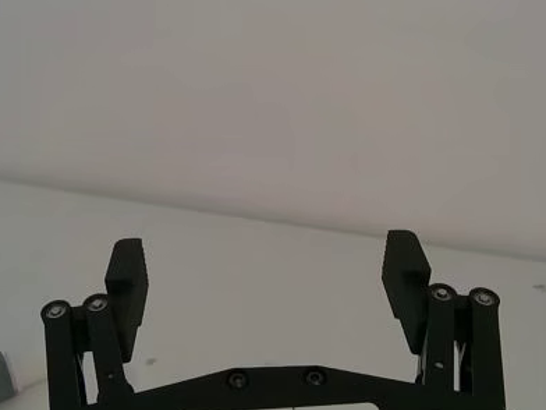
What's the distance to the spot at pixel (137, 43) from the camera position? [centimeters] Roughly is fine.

about 41 cm

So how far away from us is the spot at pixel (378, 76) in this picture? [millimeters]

about 393 mm

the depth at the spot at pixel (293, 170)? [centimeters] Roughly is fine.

about 45 cm

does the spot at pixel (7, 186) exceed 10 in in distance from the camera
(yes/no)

yes

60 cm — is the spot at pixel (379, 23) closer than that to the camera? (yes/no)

yes

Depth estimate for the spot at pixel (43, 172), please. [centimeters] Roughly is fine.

about 48 cm

